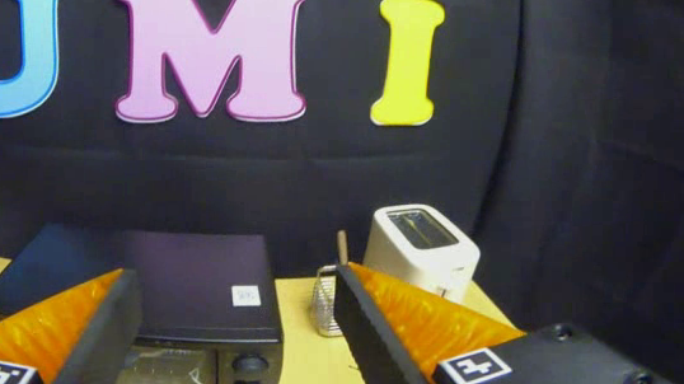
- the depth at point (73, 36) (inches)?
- 21.5 inches
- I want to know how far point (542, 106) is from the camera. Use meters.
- 0.870 meters
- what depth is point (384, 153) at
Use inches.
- 34.2 inches
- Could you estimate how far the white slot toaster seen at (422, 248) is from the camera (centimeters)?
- 68.9 centimeters
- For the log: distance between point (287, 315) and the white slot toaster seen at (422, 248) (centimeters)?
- 28.2 centimeters
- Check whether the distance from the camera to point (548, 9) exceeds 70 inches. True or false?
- False
